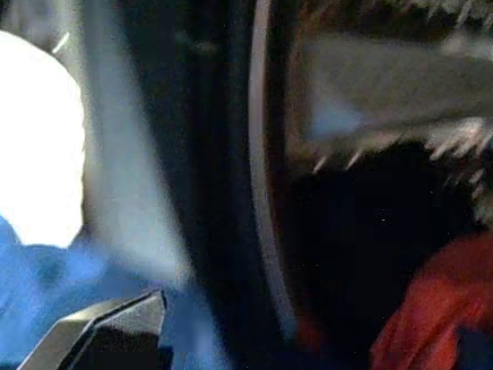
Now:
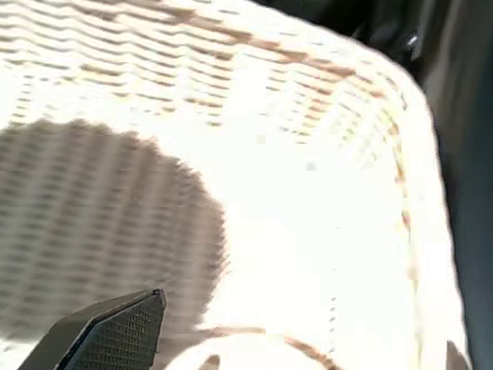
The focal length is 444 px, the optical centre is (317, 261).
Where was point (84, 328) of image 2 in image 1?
on the gripper
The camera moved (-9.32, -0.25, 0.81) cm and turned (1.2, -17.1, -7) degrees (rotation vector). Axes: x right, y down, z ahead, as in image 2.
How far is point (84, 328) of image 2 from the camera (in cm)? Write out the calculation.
Match in image 1: it moves with the camera, so can't triangulate
Estimated depth ≈ 7.8 cm
